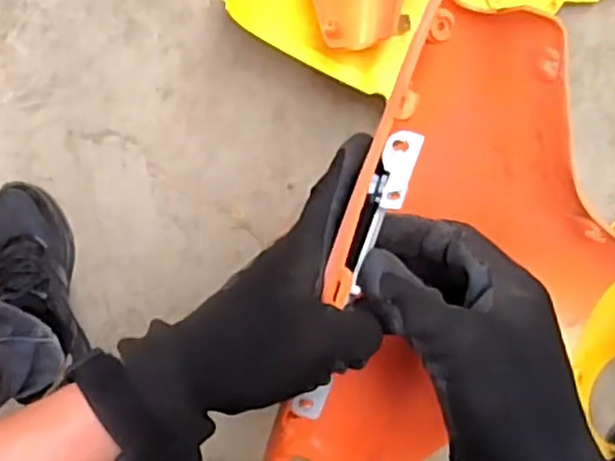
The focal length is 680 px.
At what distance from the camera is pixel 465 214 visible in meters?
0.42

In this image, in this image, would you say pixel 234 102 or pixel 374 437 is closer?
pixel 374 437

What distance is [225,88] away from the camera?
2.734ft

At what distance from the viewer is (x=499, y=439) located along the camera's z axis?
11.95 inches

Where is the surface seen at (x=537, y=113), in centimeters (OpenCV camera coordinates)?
(12.0, -6.2, 36.7)

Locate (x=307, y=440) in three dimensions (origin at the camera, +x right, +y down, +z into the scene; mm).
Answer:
(-1, 132, 434)

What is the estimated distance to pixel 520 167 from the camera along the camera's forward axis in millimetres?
388

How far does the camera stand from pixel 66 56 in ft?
2.69

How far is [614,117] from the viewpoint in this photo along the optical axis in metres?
0.90

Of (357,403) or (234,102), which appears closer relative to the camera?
(357,403)

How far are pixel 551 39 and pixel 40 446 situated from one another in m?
0.31

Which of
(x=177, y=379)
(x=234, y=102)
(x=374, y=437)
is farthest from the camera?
(x=234, y=102)

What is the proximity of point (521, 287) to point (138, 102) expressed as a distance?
609 mm

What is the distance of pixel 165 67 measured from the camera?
83.4 centimetres

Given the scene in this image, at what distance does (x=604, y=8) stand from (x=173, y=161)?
0.59 metres

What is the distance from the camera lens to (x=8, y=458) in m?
0.27

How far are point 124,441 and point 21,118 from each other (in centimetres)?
61.4

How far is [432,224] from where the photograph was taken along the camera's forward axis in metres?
0.36

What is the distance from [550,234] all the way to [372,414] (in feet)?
0.51

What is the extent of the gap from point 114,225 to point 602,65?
65.7cm

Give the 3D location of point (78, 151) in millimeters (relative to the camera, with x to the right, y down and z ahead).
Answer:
(-280, -96, 802)

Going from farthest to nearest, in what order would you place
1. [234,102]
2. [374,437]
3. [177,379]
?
1. [234,102]
2. [374,437]
3. [177,379]
